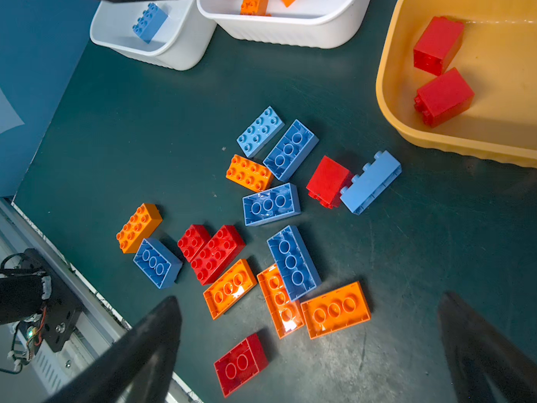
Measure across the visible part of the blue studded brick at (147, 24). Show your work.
True span ≈ 6.2 cm
Opposite edges: (139, 37), (159, 8)
Span in pixels = √((159 − 139)² + (37 − 8)²) = 35 px
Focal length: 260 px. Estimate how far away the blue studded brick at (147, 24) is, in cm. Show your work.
Depth = focal length × true span / span in pixels = 260 × 6.2 / 35 = 46.1 cm
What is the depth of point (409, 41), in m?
0.29
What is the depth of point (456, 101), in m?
0.24
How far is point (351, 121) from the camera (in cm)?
31.2
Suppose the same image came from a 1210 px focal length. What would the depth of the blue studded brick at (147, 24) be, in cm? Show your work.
Depth = focal length × true span / span in pixels = 1210 × 6.2 / 35 = 214.3 cm
